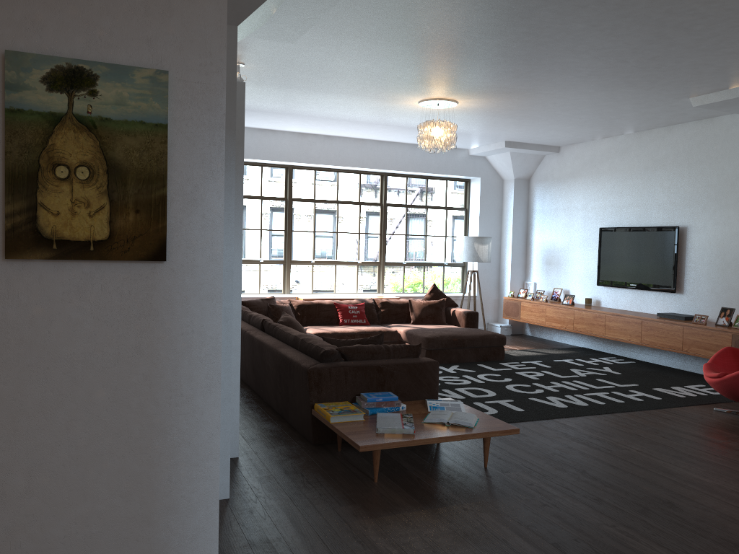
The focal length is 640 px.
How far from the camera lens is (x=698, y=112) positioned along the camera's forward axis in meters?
7.15

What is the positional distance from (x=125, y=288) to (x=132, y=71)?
0.67 m

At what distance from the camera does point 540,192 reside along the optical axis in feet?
33.6

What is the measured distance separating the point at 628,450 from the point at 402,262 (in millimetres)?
6137

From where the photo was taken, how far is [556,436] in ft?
15.9

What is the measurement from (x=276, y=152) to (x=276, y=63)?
3.44m

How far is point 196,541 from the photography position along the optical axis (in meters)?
2.16

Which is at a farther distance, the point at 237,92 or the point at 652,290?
the point at 652,290

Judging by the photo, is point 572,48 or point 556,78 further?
point 556,78

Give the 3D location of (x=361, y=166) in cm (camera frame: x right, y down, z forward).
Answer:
(-11, -167, 962)

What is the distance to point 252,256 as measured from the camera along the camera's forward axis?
30.8 feet

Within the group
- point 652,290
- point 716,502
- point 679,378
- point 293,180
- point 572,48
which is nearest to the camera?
point 716,502

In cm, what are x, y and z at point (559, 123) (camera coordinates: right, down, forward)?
(238, -192, 802)

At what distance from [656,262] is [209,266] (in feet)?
23.7

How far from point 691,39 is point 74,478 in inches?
193

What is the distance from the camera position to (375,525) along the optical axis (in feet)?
10.6

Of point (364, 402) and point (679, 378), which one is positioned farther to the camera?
point (679, 378)

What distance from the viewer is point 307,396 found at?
14.5 ft

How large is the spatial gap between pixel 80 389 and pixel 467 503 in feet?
7.51

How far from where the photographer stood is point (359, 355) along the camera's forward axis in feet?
15.6

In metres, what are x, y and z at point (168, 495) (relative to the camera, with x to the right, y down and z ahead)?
(-0.67, 0.73, 2.12)

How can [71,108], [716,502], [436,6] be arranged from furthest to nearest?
[436,6], [716,502], [71,108]

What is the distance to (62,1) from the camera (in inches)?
75.2
